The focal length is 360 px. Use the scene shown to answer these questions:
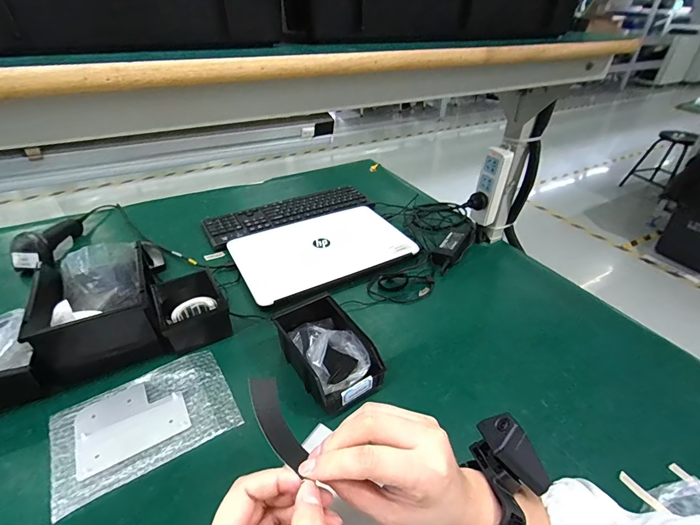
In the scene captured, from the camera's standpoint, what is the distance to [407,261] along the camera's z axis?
79.6 cm

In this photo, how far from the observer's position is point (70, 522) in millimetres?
415

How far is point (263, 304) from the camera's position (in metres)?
0.68

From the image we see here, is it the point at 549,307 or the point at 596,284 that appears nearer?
the point at 549,307

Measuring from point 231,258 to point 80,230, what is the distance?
16.18 inches

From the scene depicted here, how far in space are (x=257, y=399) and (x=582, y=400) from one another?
508mm

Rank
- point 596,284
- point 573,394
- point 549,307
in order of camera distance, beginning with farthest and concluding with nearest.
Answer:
point 596,284, point 549,307, point 573,394

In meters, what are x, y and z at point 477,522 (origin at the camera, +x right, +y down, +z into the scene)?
(0.091, 0.186, 0.248)

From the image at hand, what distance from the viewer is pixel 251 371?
578 mm

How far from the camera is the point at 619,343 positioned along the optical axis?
62.1 cm

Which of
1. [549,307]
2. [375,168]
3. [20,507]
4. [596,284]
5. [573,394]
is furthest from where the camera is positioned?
[596,284]

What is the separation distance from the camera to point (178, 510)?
0.42 m

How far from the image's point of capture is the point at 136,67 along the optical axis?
271mm

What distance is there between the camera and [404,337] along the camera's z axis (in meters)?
0.64

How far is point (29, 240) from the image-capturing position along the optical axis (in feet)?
2.46

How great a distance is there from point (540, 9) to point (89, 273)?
31.15 inches

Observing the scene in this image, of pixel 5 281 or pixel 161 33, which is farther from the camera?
pixel 5 281

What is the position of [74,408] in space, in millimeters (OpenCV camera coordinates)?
(-397, 212, 528)

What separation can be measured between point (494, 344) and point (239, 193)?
807 mm

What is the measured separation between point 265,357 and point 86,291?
0.31 meters

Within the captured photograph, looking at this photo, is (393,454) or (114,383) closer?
(393,454)

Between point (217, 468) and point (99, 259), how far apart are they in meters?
0.40

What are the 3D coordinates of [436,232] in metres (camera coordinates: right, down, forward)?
(0.212, -0.071, 0.876)
